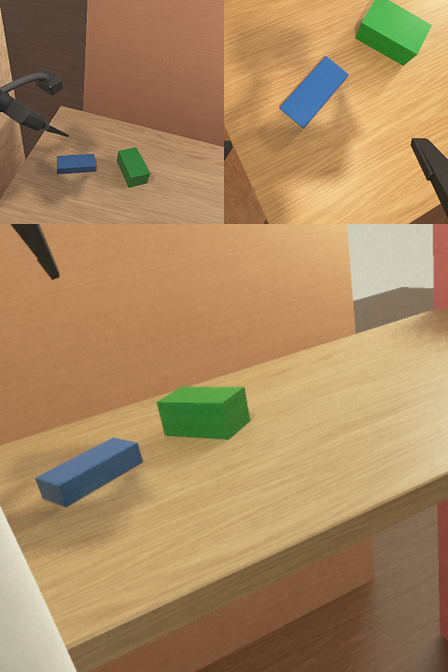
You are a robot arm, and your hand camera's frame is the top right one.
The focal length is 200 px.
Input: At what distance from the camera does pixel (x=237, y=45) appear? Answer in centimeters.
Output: 33.1
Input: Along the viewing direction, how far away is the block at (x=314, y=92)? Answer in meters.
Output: 0.306
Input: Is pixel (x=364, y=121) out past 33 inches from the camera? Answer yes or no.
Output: no
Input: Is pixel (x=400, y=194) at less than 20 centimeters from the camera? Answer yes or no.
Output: no
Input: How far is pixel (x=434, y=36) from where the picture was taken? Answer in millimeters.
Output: 376
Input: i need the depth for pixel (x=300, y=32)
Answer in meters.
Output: 0.347
